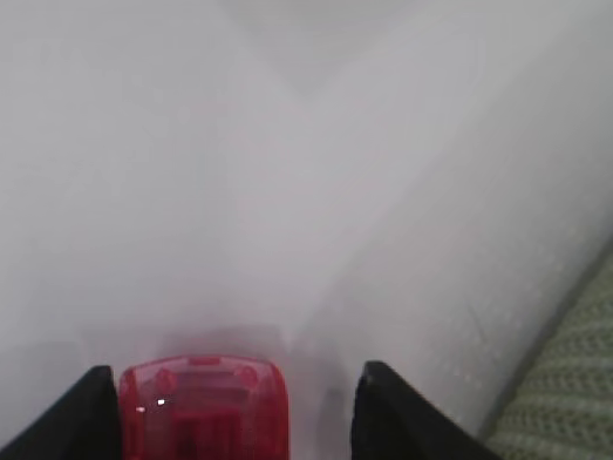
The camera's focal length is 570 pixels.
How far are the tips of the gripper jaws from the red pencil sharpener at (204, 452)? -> 1.6 centimetres
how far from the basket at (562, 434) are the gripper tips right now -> 6.9 centimetres
